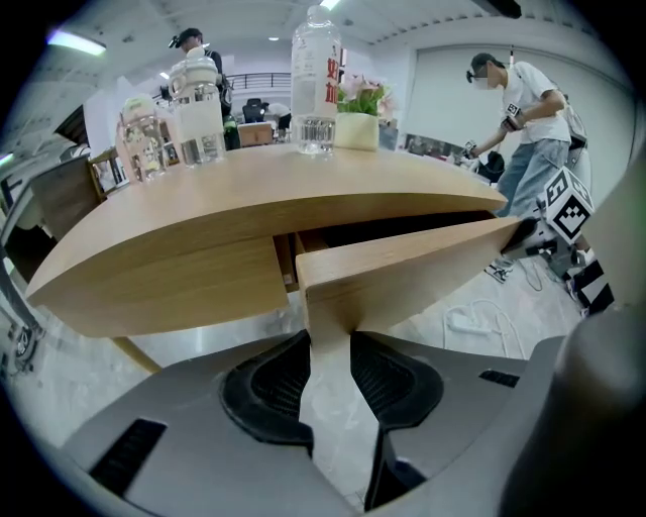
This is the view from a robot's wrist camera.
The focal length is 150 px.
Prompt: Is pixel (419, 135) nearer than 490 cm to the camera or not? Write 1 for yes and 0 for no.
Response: 1

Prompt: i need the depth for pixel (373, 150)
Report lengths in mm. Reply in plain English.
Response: The camera is separated from pixel (373, 150) by 288 mm.

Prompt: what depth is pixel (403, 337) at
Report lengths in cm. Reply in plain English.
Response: Pixel (403, 337) lies at roughly 43.2 cm from the camera.

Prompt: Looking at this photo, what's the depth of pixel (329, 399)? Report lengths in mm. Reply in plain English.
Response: Relative to the camera, pixel (329, 399) sits at a depth of 306 mm.

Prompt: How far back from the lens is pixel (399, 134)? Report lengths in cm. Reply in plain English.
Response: From where the picture was taken, pixel (399, 134) is about 230.5 cm away.

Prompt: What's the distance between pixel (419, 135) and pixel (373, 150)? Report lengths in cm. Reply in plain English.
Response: A string stretched from pixel (419, 135) to pixel (373, 150) would measure 303.2 cm.

